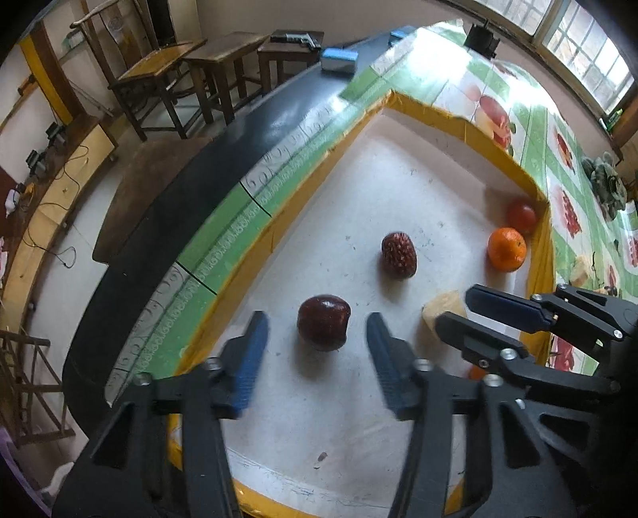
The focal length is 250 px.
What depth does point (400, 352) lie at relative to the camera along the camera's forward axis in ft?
0.29

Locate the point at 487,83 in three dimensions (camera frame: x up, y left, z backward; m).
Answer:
(0.245, -0.237, -0.208)

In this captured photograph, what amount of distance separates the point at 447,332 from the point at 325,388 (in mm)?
75

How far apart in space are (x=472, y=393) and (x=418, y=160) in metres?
0.18

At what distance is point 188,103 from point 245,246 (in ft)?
5.50

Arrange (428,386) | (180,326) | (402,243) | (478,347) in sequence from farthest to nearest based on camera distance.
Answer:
(402,243)
(180,326)
(478,347)
(428,386)

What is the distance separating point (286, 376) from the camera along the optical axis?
0.420ft

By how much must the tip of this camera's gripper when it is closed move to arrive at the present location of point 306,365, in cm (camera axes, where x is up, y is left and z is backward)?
(-2.5, 0.6, -0.1)

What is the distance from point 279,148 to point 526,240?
0.23 m

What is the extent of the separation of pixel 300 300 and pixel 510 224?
20.0 cm

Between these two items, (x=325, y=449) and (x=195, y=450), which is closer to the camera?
(x=195, y=450)

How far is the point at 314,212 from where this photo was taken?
155 millimetres

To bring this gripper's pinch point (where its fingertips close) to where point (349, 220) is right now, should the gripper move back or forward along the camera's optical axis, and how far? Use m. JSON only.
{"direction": "forward", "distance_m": 0.027}

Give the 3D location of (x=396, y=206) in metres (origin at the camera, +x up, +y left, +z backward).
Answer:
(0.038, -0.057, -0.166)

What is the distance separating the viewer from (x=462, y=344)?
0.329 ft

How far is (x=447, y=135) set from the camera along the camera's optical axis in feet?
0.56

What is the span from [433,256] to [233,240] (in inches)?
5.21

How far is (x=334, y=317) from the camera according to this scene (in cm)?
11.8

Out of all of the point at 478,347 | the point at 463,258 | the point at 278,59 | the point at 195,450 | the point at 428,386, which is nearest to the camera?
the point at 195,450

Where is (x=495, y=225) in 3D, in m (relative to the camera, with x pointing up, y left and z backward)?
(0.031, -0.160, -0.175)

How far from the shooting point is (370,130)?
18.1 centimetres

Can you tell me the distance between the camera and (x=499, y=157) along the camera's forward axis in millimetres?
155

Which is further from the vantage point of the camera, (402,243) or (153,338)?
(402,243)

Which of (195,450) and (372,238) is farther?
(372,238)

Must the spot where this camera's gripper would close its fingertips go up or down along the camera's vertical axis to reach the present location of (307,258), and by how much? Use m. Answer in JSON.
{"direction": "up", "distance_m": 0.036}

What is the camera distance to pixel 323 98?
0.20 meters

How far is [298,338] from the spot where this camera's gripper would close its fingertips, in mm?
15
